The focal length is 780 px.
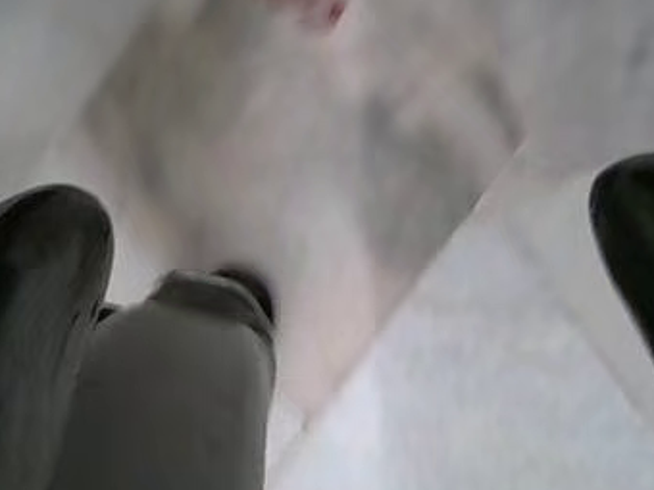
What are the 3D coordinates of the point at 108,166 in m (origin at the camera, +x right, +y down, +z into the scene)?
(-0.182, -0.065, 0.633)

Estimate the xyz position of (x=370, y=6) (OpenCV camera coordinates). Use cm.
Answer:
(3.5, -19.7, 64.5)

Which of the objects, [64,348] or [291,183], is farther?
[291,183]

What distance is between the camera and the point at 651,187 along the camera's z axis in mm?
96

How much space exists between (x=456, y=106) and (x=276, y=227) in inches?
7.06

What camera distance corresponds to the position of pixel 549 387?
2.157ft

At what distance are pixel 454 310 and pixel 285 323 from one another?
13.9 centimetres

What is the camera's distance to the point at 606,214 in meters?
0.103

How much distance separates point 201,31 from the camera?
2.084 feet

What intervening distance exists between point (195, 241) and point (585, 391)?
1.124 ft

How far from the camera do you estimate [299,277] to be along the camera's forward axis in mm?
644

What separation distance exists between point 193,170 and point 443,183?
20.6cm

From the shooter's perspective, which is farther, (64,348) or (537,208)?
(537,208)

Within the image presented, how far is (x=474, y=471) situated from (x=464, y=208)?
217 millimetres

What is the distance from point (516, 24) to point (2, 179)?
0.446 metres

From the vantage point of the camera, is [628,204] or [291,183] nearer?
[628,204]

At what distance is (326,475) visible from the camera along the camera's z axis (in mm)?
648

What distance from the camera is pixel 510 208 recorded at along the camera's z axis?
65.5 cm

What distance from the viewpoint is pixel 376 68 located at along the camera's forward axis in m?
0.646

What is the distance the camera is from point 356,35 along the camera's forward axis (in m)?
0.645

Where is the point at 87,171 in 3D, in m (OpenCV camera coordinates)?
(-0.200, -0.061, 0.632)
